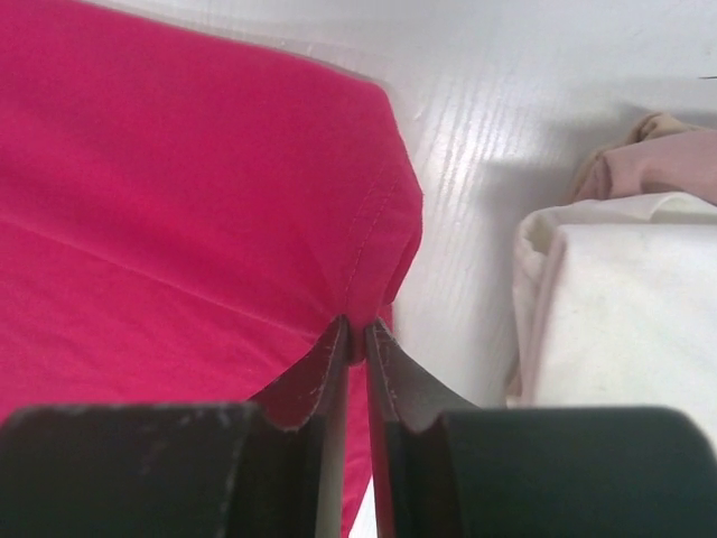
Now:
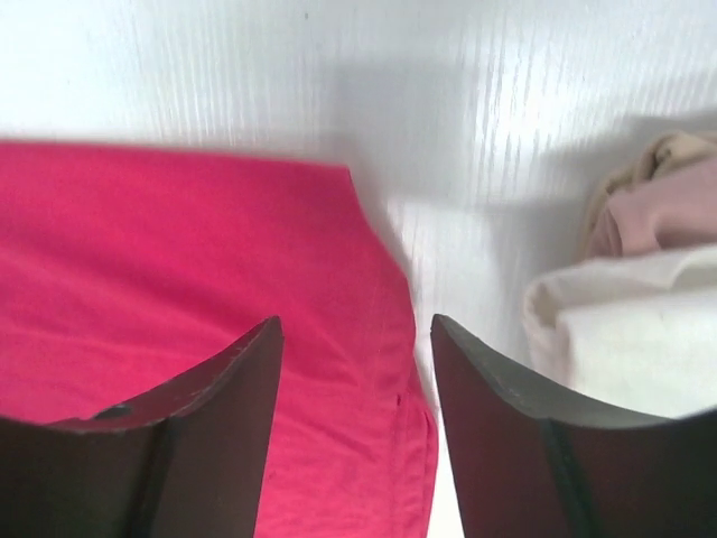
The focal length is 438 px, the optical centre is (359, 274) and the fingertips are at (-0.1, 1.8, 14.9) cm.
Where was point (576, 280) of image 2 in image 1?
[569, 212]
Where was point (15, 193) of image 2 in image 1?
[16, 42]
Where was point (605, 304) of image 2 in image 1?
[597, 224]
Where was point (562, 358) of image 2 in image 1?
[554, 269]
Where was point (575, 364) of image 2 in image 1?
[565, 272]
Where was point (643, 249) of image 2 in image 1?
[628, 191]
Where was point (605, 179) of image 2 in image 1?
[594, 151]
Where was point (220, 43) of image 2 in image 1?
out of view
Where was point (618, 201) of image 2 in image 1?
[614, 151]
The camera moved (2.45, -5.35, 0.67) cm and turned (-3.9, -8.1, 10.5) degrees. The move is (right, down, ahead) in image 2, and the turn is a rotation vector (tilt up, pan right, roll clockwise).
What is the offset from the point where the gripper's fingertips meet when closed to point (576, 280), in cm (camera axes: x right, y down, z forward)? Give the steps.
Same point in image 1: (569, 212)
Lens distortion: small
Without the rotation = (569, 212) rotated by (3.9, 8.1, -10.5) degrees = (635, 128)
Disparity in y = 128 - 280 = -152 px
Pixels from centre = 128 - 274 = -146 px
Depth = (focal length × move down - pixels from centre × move ahead) / disparity = (438 × (-5.35) - (-146) × 0.67) / (-152) = (-2343.3 - (-97.82)) / (-152) = -2245.48 / (-152) = 14.8 cm
Right of the camera = (x - centre x) × depth / focal length = (576 - 359) × 14.8 / 438 = 7.3 cm
Down from the camera = (y - centre y) × depth / focal length = (280 - 274) × 14.8 / 438 = 0.2 cm
Offset = (right, down, depth) - fingertips = (7.3, 0.2, 14.8) - (-0.1, 1.8, 14.9) = (7.4, -1.6, -0.1) cm
Is that point where the fingertips would close? no
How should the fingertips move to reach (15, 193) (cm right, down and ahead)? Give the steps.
Same point in image 1: (16, 42)
Lens distortion: small
Without the rotation = (16, 42) rotated by (3.9, 8.1, -10.5) degrees = (62, 86)
Disparity in y = 86 - 193 = -107 px
Pixels from centre = 86 - 274 = -188 px
Depth = (focal length × move down - pixels from centre × move ahead) / disparity = (438 × (-5.35) - (-188) × 0.67) / (-107) = (-2343.3 - (-125.96)) / (-107) = -2217.34 / (-107) = 20.7 cm
Right of the camera ≈ -16.5 cm
Down from the camera ≈ -3.9 cm
Offset = (right, down, depth) - fingertips = (-16.5, -3.9, 20.7) - (-0.1, 1.8, 14.9) = (-16.4, -5.7, 5.8) cm
Is that point where the fingertips would close? no
